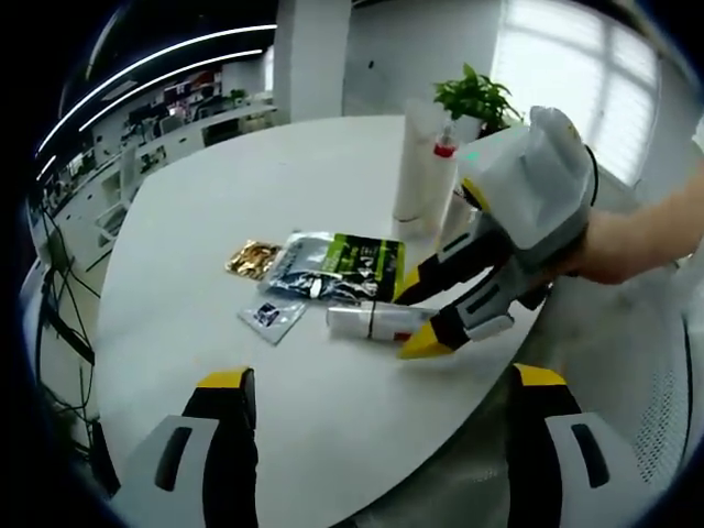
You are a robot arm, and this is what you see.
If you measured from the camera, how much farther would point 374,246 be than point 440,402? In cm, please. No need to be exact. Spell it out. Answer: Thirteen centimetres
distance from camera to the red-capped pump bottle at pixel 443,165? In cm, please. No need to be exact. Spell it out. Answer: Twenty-seven centimetres
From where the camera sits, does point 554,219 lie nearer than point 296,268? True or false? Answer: True
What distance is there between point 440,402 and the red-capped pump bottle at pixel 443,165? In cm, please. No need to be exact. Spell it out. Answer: Twenty-seven centimetres
